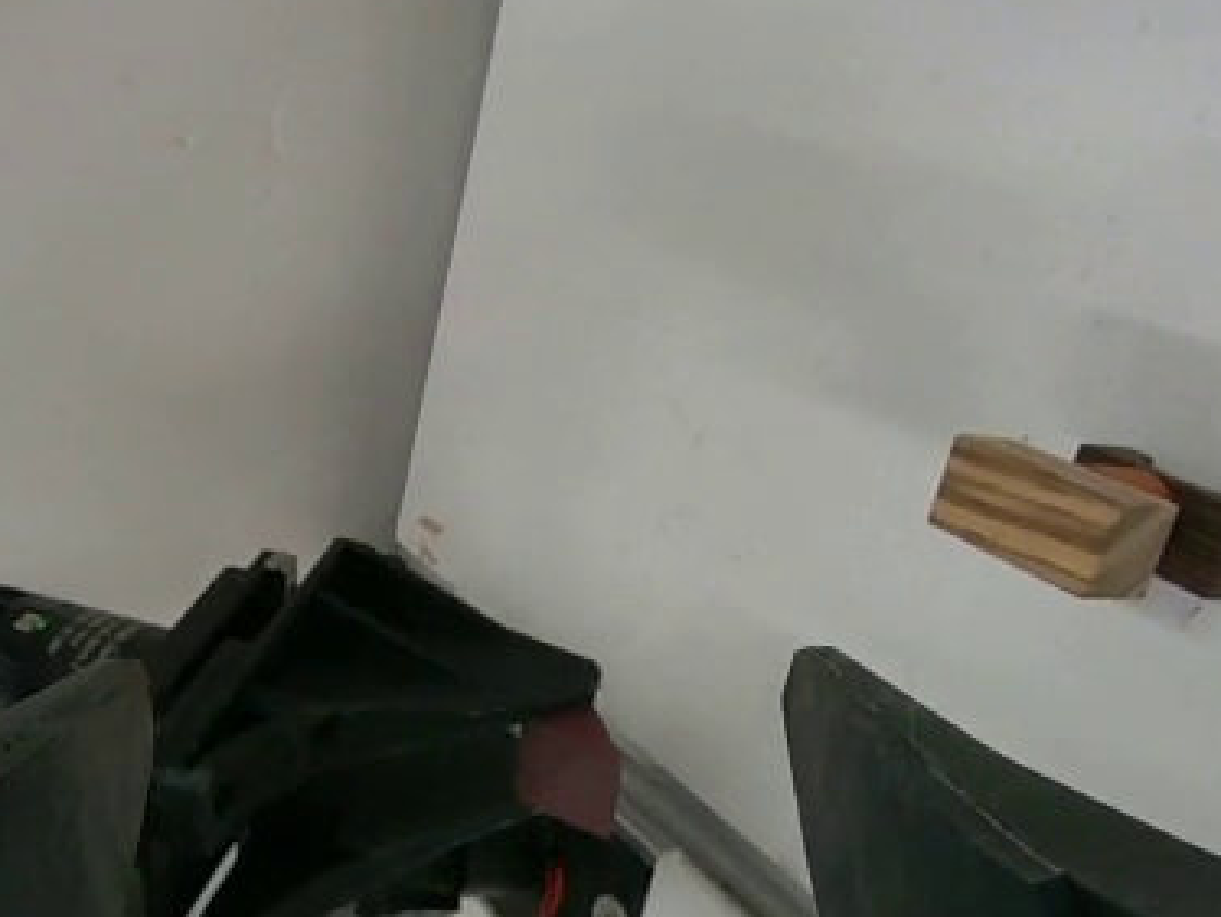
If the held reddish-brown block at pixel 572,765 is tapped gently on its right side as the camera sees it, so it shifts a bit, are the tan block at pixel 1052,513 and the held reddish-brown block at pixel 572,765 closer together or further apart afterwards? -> further apart
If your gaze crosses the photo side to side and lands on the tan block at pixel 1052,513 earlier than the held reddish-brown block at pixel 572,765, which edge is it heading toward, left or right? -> left
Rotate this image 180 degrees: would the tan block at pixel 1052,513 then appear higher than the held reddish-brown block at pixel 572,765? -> no
